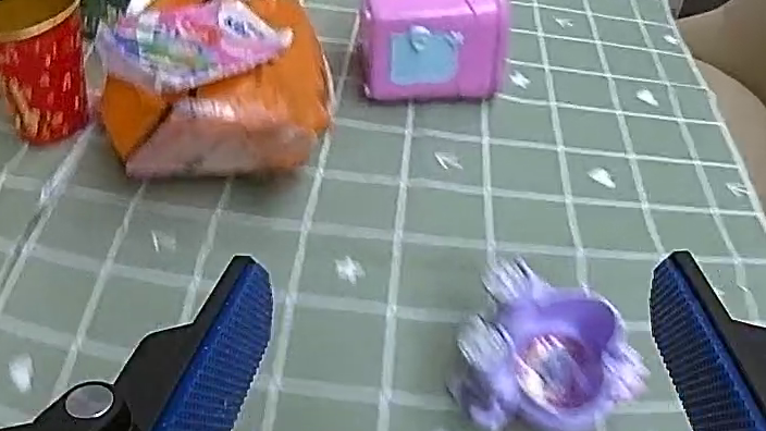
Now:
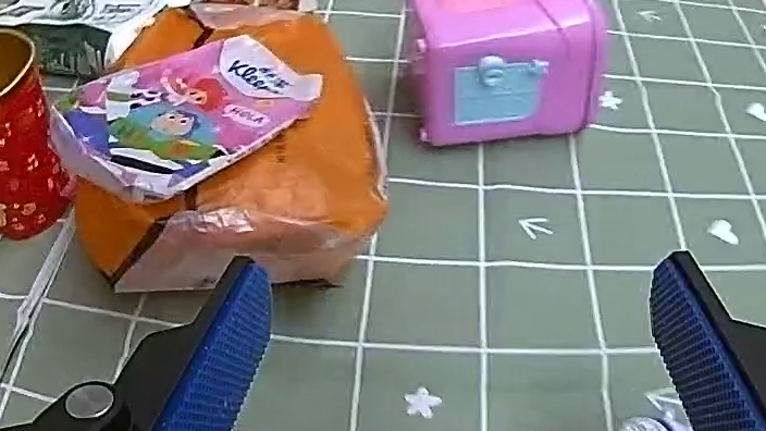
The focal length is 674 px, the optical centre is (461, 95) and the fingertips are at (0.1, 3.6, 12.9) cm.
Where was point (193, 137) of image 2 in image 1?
[198, 57]
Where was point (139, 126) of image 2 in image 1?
[160, 46]
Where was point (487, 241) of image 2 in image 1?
[409, 167]
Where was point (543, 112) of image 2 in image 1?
[460, 76]
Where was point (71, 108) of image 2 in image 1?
[111, 29]
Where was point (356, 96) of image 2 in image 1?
[316, 47]
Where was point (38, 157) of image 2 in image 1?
[71, 79]
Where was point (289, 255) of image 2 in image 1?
[259, 140]
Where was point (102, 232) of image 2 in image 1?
[123, 118]
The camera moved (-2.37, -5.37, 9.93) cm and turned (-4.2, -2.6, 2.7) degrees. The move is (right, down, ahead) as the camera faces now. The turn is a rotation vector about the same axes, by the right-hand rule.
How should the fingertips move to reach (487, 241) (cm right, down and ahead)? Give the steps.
Match in image 1: (409, 167)
Lens distortion: small
Without the rotation = (409, 167) rotated by (4.2, 2.6, -2.7) degrees = (442, 119)
Disparity in y = 119 - 241 = -122 px
Pixels from centre = 119 - 95 = 24 px
Depth = (focal length * move down - pixels from centre * move ahead) / disparity = (674 * (-5.37) - 24 * 9.93) / (-122) = (-3619.38 - 238.32) / (-122) = -3857.7 / (-122) = 31.6 cm
Right of the camera = (x - centre x) * depth / focal length = (487 - 461) * 31.6 / 674 = 1.2 cm
Down from the camera = (y - centre y) * depth / focal length = (241 - 95) * 31.6 / 674 = 6.8 cm
Offset = (right, down, depth) - fingertips = (1.2, 6.8, 31.6) - (0.1, 3.6, 12.9) = (1.1, 3.2, 18.7) cm
Is that point where the fingertips would close? no
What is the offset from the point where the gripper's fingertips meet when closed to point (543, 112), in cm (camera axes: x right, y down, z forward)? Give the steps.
Match in image 1: (460, 76)
Lens distortion: small
Without the rotation = (460, 76) rotated by (4.2, 2.6, -2.7) degrees = (489, 26)
Disparity in y = 26 - 112 = -86 px
Pixels from centre = 26 - 95 = -69 px
Depth = (focal length * move down - pixels from centre * move ahead) / disparity = (674 * (-5.37) - (-69) * 9.93) / (-86) = (-3619.38 - (-685.17)) / (-86) = -2934.21 / (-86) = 34.1 cm
Right of the camera = (x - centre x) * depth / focal length = (543 - 461) * 34.1 / 674 = 4.1 cm
Down from the camera = (y - centre y) * depth / focal length = (112 - 95) * 34.1 / 674 = 0.9 cm
Offset = (right, down, depth) - fingertips = (4.1, 0.9, 34.1) - (0.1, 3.6, 12.9) = (4.0, -2.7, 21.2) cm
Is that point where the fingertips would close? no
